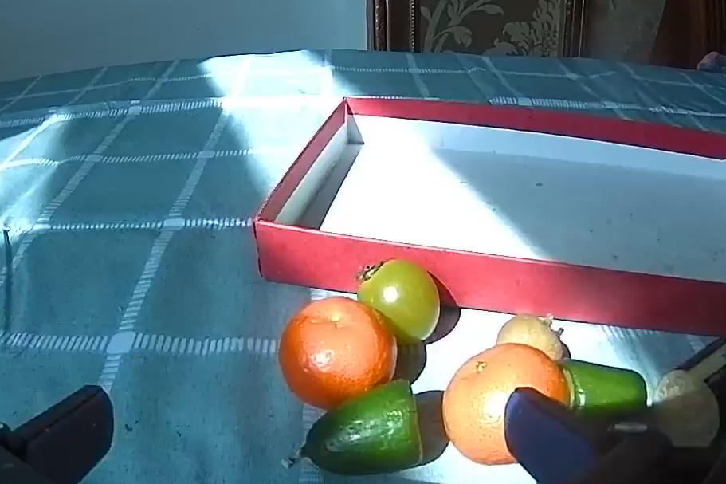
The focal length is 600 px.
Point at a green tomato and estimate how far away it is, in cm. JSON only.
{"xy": [398, 290], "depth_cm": 23.7}
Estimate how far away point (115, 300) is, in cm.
28.5
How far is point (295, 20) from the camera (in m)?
0.864
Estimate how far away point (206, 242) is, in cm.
32.8
